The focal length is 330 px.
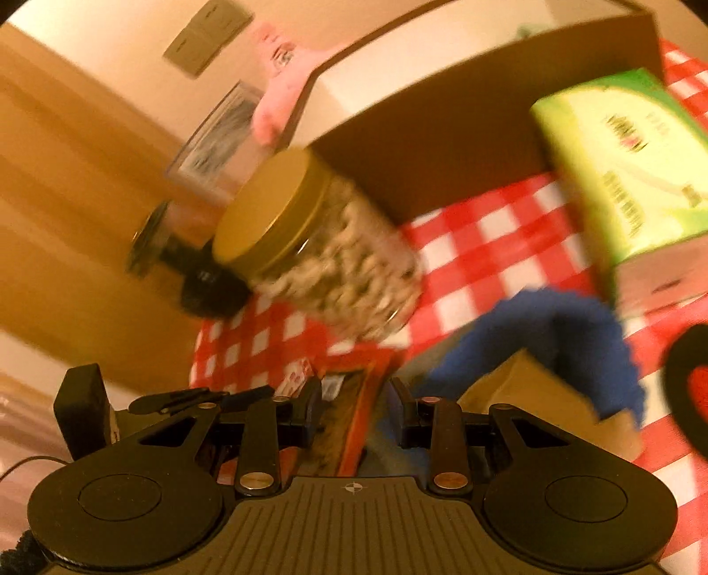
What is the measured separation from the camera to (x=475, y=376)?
17.4 centimetres

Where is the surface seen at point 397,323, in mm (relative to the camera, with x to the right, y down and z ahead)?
(37, 14, 260)

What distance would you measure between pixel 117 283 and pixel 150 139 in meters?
0.32

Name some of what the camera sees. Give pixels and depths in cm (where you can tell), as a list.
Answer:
- blue plush cloth (566,335): 15.6 cm
- green carton (620,163)

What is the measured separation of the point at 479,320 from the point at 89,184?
1.877 feet

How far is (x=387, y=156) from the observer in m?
0.24

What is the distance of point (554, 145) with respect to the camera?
0.15m

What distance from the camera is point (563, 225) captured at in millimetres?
202

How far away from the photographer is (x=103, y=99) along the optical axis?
0.42 m

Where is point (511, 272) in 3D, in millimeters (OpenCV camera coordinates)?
(116, -24, 219)

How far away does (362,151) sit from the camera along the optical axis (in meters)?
0.23

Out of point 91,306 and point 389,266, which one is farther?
point 91,306

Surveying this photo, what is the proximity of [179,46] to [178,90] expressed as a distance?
0.10 meters

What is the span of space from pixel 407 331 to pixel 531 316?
0.12 metres

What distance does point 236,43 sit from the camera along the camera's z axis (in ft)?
1.39

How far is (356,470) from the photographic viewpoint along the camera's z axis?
0.636ft

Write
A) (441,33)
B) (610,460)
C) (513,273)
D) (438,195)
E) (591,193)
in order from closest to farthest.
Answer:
(610,460)
(591,193)
(513,273)
(438,195)
(441,33)

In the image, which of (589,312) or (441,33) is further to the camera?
(441,33)
